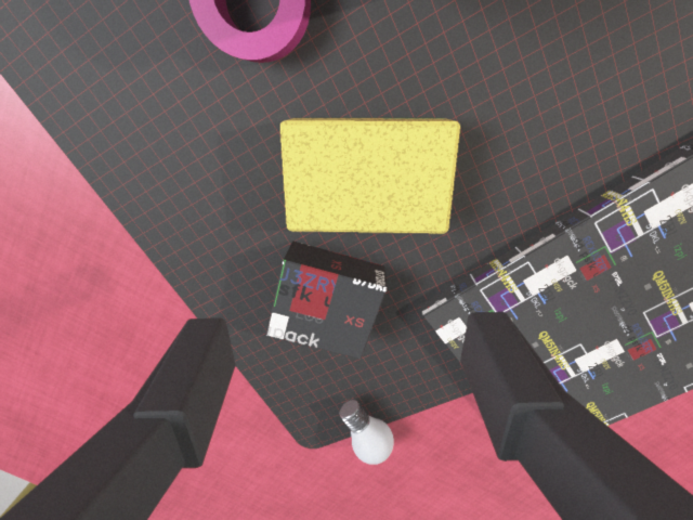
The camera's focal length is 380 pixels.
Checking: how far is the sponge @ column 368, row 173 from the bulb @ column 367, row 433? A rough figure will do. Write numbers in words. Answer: nineteen centimetres
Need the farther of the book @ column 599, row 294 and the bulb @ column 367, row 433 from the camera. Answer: the bulb
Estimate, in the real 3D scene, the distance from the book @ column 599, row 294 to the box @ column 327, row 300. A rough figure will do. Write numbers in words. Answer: seventeen centimetres
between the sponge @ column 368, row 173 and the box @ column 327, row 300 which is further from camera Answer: the box
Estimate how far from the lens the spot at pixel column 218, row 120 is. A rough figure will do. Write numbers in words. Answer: twenty-two centimetres
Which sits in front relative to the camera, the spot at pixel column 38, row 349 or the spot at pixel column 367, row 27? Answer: the spot at pixel column 367, row 27
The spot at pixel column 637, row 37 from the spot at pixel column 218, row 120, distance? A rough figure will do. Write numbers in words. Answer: twenty-two centimetres
